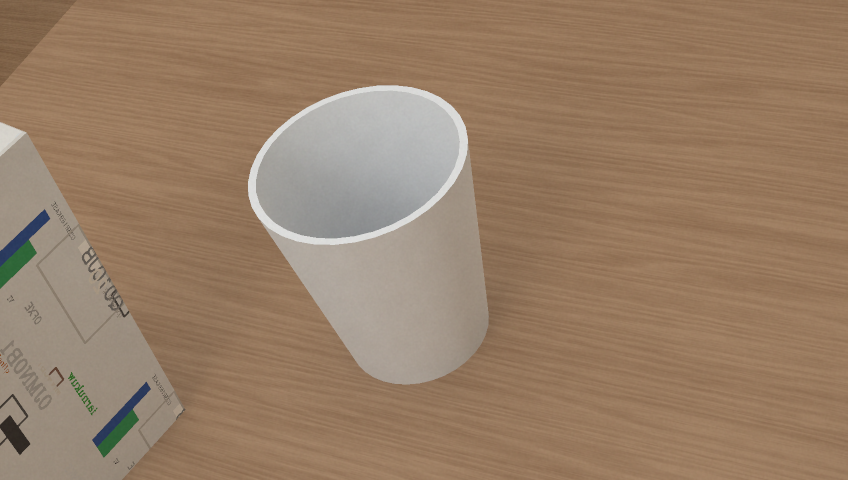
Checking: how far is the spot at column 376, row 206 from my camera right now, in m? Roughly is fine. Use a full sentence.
Looking through the camera, the spot at column 376, row 206 is about 0.60m away.
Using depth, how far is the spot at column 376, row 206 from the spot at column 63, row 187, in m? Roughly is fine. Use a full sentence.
A string stretched from the spot at column 376, row 206 to the spot at column 63, row 187 would measure 0.20m.
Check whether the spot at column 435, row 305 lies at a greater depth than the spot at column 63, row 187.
no
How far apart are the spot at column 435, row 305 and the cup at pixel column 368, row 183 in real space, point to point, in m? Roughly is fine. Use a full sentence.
The direct distance between the spot at column 435, row 305 and the cup at pixel column 368, row 183 works out to 0.07m.
